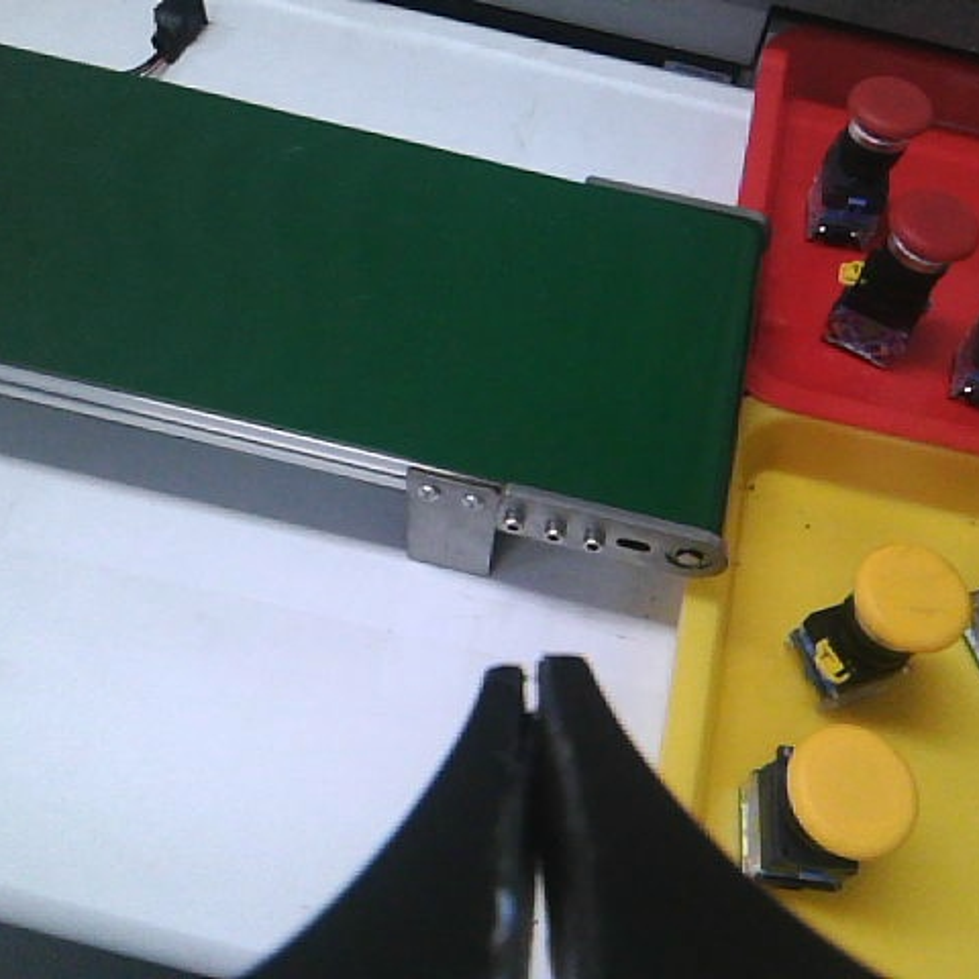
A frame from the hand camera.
Zoomed in at the bottom of this image and scrolling up, which of the yellow button at (853, 800) or the red button at (886, 102) comes into view first?
The yellow button.
First claim: the red button at (886, 102) is not nearer the camera than the yellow button at (853, 800). Second claim: the yellow button at (853, 800) is not nearer the camera than the red button at (886, 102). Which is mistaken, the first claim or the second claim?
The second claim.
